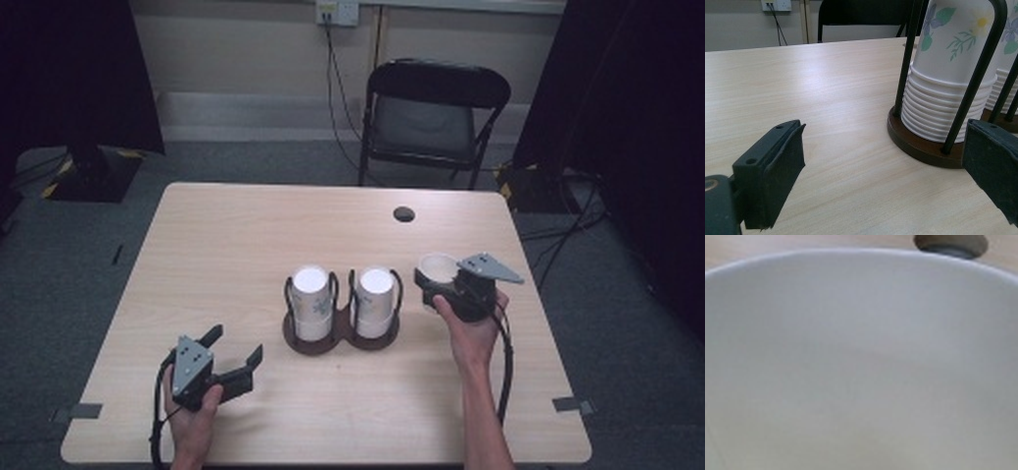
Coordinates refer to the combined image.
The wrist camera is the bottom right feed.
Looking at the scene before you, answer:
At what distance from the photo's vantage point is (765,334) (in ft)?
0.322

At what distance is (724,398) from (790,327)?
19 mm

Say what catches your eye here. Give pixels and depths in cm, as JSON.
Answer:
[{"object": "empty cup", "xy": [866, 411], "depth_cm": 11.3}]

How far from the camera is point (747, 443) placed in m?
0.104

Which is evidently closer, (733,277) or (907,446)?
(733,277)

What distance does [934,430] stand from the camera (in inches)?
4.18

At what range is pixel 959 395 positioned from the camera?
0.331 feet

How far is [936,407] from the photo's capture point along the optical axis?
10.4cm

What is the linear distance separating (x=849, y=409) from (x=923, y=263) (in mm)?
37

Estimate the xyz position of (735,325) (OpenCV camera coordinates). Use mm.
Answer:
(-24, -5, 93)

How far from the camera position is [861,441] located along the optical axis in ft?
0.380

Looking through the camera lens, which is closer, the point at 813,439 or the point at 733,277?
the point at 733,277

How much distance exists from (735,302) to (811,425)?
3.6 centimetres

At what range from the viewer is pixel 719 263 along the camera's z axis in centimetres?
32.3

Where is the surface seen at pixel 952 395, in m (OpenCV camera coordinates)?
(0.017, 0.008, 0.102)

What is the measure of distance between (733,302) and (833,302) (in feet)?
0.069

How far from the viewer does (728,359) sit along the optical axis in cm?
9.4

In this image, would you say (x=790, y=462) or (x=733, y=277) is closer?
(x=733, y=277)
